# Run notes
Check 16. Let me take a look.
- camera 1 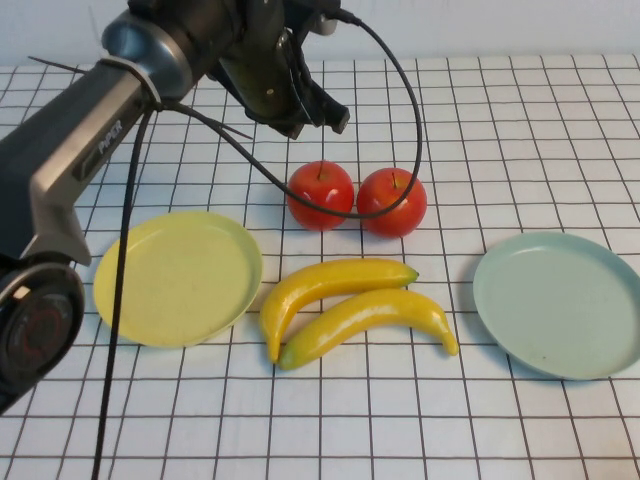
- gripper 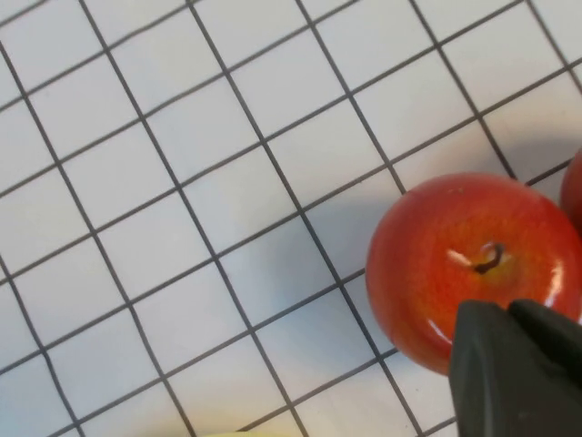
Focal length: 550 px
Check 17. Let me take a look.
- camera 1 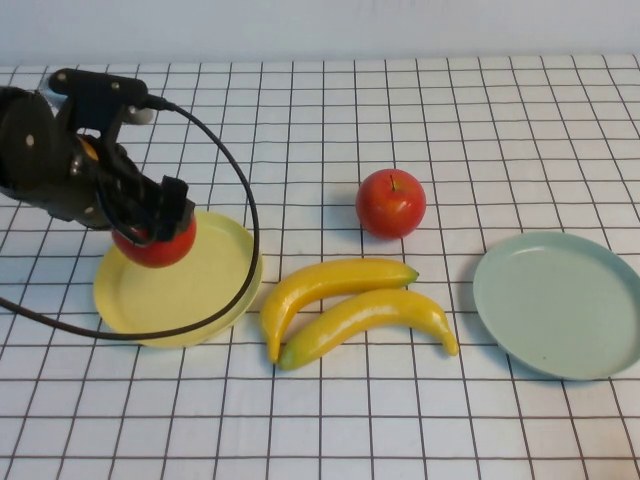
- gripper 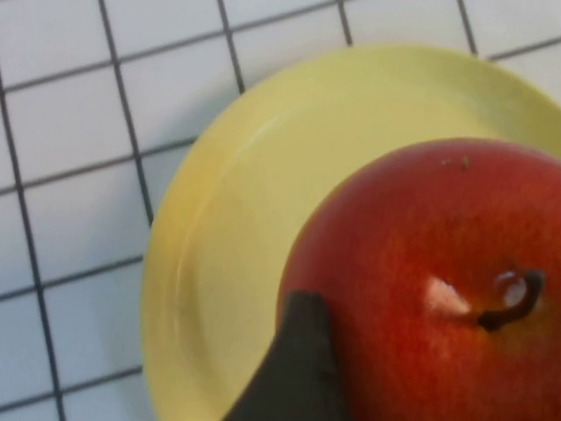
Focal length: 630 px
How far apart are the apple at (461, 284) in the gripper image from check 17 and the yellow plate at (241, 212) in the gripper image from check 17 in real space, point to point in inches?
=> Somewhere around 6.5 inches.
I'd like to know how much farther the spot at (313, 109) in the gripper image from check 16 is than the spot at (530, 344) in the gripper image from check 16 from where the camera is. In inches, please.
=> The spot at (313, 109) in the gripper image from check 16 is farther by 7.2 inches.
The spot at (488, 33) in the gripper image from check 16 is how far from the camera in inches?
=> 10.6 inches, roughly.
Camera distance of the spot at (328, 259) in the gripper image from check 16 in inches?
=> Looks like 10.6 inches.
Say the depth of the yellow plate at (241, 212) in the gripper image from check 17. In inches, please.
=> 10.1 inches, roughly.
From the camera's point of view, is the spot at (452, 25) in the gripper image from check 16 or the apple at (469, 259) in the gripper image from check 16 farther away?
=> The spot at (452, 25) in the gripper image from check 16.
